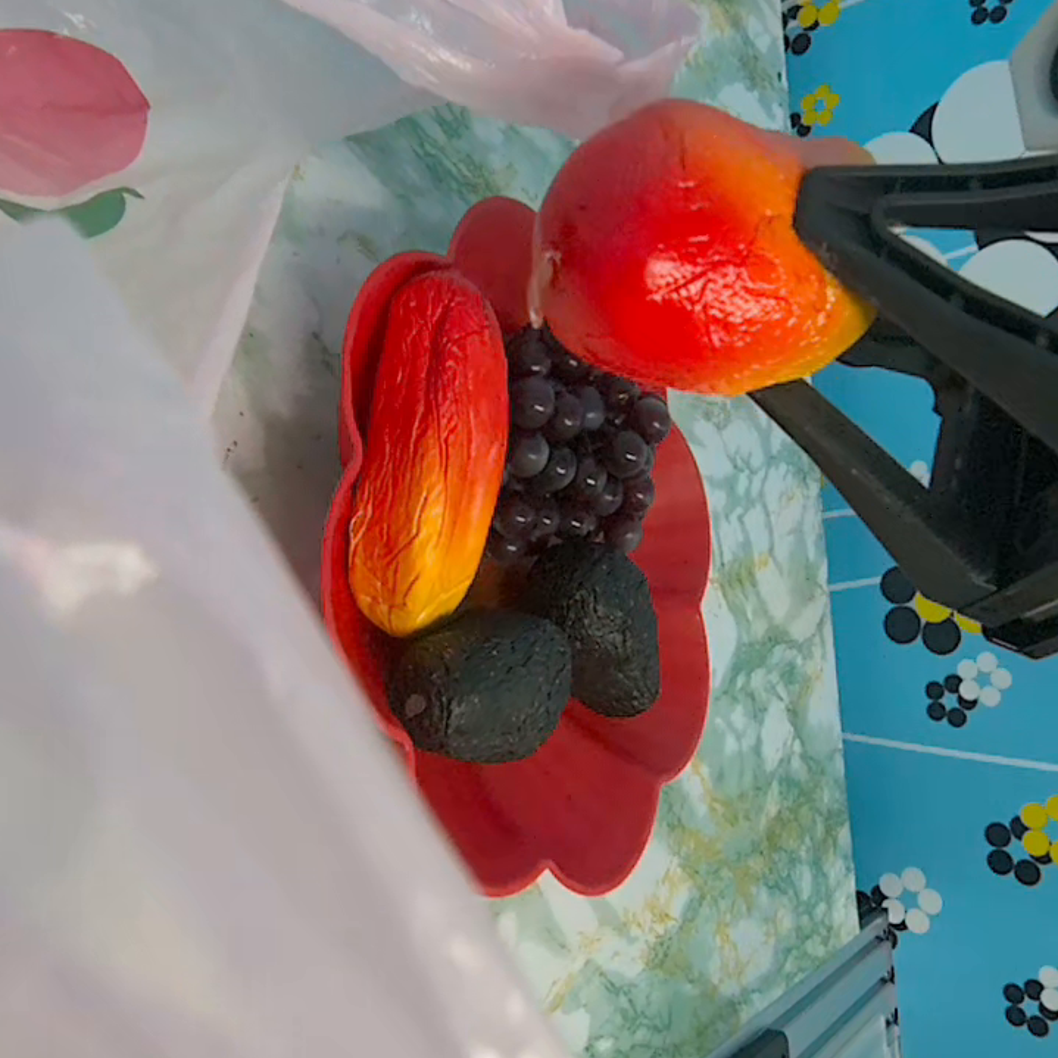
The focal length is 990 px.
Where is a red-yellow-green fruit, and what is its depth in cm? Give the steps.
Pixel: (679, 261)
Endpoints: (532, 239), (812, 254)
Size in the image = √((812 − 532)² + (254 − 239)²) = 280 px
True size ≈ 5.3 cm
Depth = focal length × true size / size in the image = 990 × 5.3 / 280 = 18.7 cm
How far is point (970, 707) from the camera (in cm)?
76.8
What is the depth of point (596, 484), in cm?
41.4
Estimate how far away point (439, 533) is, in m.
0.339
